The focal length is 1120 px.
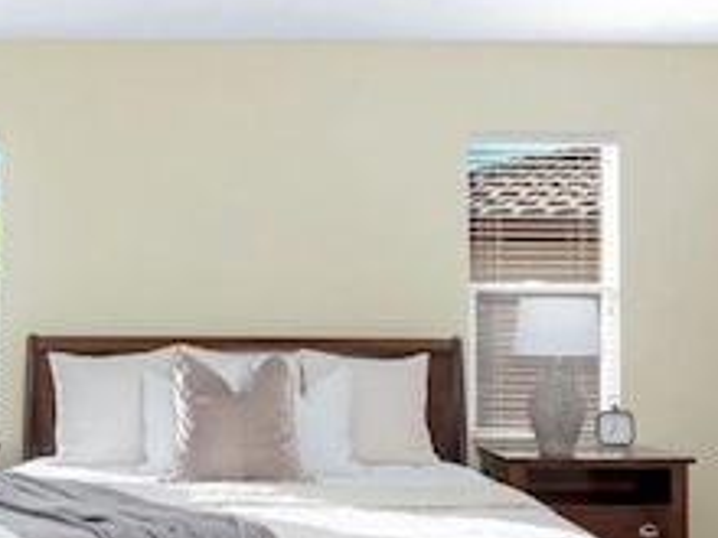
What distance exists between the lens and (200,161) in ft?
16.8

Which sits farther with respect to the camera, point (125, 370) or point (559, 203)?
point (559, 203)

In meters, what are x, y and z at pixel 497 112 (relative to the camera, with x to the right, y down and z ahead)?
(0.62, -0.71, 5.32)

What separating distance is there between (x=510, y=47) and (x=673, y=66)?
2.48 ft

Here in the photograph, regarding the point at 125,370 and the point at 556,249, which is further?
the point at 556,249

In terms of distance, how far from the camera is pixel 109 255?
5.03 meters

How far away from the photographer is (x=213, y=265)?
5085 millimetres

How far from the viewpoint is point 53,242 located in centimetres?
500

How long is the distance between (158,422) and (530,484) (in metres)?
1.61

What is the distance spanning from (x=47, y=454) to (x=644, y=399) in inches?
107

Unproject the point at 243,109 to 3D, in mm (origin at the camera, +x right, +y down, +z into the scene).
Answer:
(-541, -728, 5155)

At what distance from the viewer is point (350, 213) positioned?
17.0ft

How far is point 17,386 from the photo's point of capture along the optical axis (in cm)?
495

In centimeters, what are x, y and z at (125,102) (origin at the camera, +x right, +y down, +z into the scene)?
(-108, -76, 510)

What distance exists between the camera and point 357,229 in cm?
519

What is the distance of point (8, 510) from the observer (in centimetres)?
297

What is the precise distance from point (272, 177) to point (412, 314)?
2.94ft

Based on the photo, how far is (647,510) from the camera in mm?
4744

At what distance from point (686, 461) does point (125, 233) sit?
2587 millimetres

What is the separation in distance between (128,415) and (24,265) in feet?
3.31
